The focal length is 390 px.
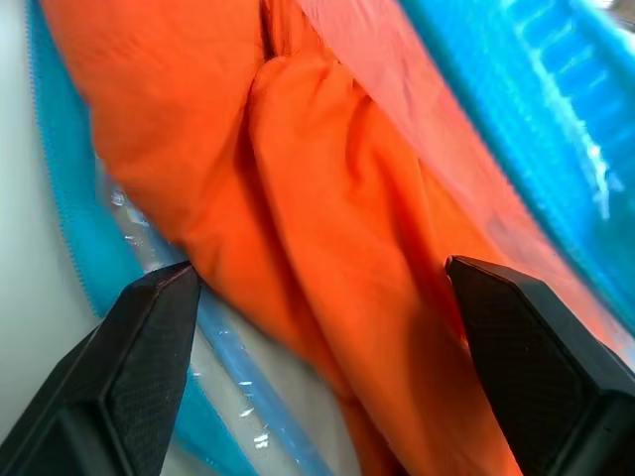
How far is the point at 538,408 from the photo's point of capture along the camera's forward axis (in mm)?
67

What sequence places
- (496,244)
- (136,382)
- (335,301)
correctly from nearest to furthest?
1. (136,382)
2. (335,301)
3. (496,244)

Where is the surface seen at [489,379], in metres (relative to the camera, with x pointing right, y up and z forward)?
(0.036, -0.029, 0.078)

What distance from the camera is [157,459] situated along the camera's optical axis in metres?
0.072

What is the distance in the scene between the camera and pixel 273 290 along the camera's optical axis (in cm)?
9.4

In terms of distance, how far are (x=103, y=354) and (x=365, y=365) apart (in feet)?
0.170

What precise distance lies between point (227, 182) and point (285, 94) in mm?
28

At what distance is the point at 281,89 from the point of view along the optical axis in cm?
10.1

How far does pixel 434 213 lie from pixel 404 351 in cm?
4.2

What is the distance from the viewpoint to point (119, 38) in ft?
0.257

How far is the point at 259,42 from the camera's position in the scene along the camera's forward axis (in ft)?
0.350

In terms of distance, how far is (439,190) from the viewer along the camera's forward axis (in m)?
0.118

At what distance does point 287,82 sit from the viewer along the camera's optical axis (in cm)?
10.3

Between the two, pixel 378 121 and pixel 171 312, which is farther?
pixel 378 121

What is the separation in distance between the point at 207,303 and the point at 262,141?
4.6 centimetres

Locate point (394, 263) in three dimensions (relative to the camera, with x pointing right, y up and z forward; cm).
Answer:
(2.1, -0.6, 9.8)

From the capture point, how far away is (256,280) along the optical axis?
0.305ft

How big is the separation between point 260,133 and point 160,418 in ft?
0.214

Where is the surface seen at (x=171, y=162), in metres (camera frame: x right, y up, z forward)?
(-0.030, 0.016, 0.083)

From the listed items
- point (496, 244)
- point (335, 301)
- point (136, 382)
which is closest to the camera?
point (136, 382)

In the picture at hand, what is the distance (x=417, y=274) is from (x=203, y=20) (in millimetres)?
81

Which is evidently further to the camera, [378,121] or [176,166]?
[378,121]
